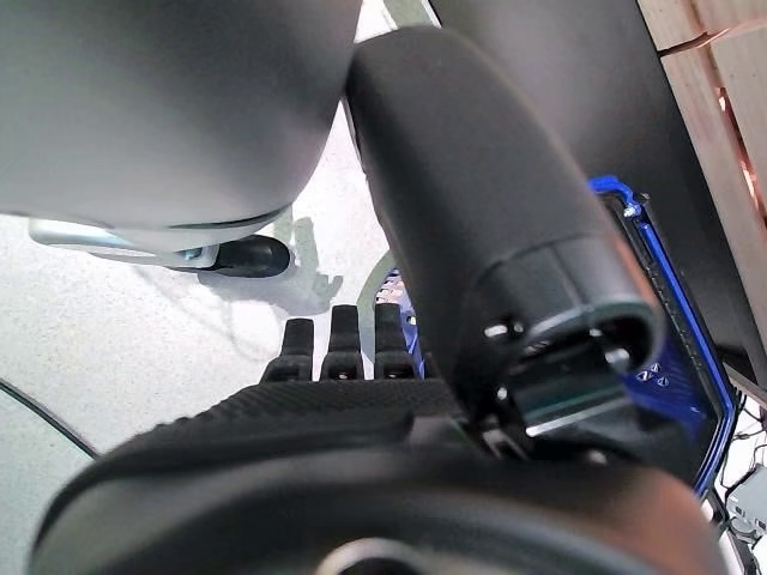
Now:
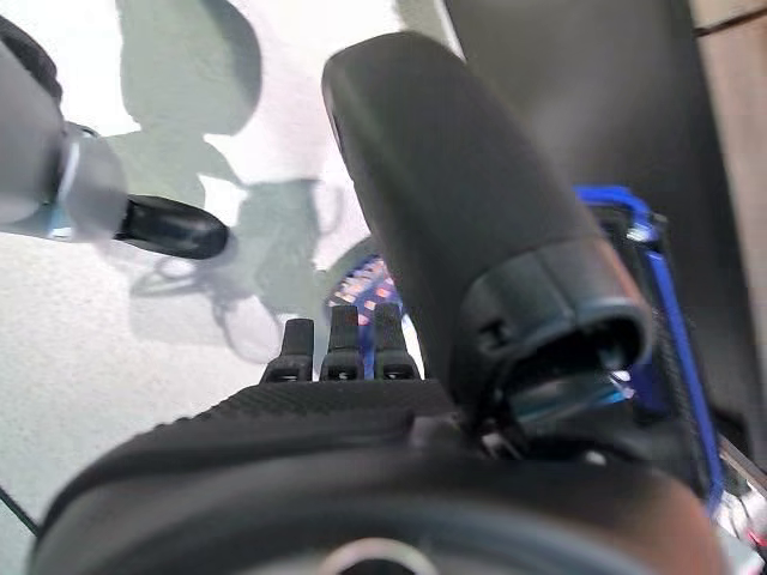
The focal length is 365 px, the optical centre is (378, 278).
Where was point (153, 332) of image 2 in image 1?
[239, 342]
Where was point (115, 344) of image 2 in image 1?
[211, 355]
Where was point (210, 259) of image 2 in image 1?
[276, 276]
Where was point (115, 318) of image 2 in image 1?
[209, 334]
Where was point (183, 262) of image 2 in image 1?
[256, 282]
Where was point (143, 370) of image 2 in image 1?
[234, 375]
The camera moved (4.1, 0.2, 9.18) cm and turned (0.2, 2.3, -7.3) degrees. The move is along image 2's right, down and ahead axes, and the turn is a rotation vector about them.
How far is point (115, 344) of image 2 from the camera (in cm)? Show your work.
In image 1: (211, 355)
Lens distortion: small
Corrected for the turn = (211, 355) rotated by (-0.2, -2.3, 7.3) degrees = (184, 335)
Shift in x = 184 - 115 = 69 px
Pixels from centre = 184 - 378 = -194 px
Depth = (focal length * move right - pixels from centre * move ahead) / shift = (365 * 4.1 - (-194) * 9.18) / 69 = (1496.5 - (-1780.92)) / 69 = 3277.42 / 69 = 47.5 cm
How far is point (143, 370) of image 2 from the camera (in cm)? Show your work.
In image 1: (234, 375)
Lens distortion: small
Corrected for the turn = (234, 375) rotated by (-0.2, -2.3, 7.3) degrees = (205, 358)
Shift in x = 205 - 143 = 62 px
Pixels from centre = 205 - 378 = -173 px
Depth = (focal length * move right - pixels from centre * move ahead) / shift = (365 * 4.1 - (-173) * 9.18) / 62 = (1496.5 - (-1588.14)) / 62 = 3084.64 / 62 = 49.8 cm
